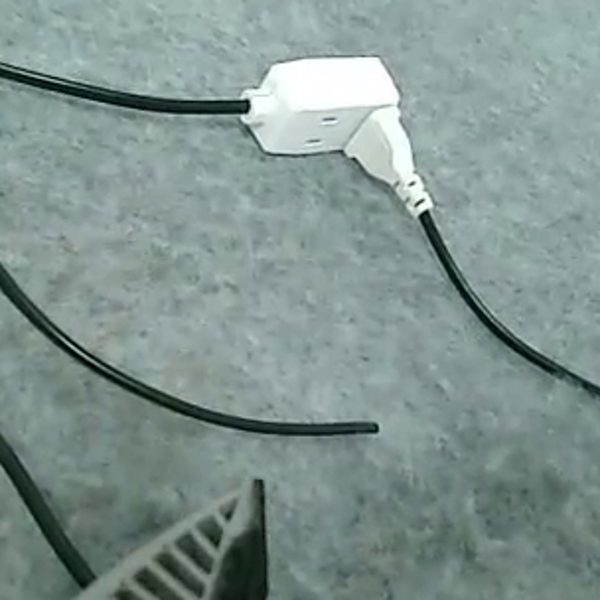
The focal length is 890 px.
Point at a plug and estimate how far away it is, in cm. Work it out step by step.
Pixel: (310, 105)
Edge pixels: (316, 60), (323, 153)
Size in pixels = sqrt((323 - 316)^2 + (153 - 60)^2) = 93 px
Physical size: about 3.2 cm
Depth = focal length * physical size / size in pixels = 890 * 3.2 / 93 = 30.6 cm
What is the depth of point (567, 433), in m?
0.302
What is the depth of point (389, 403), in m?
0.273
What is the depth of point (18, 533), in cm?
20.0
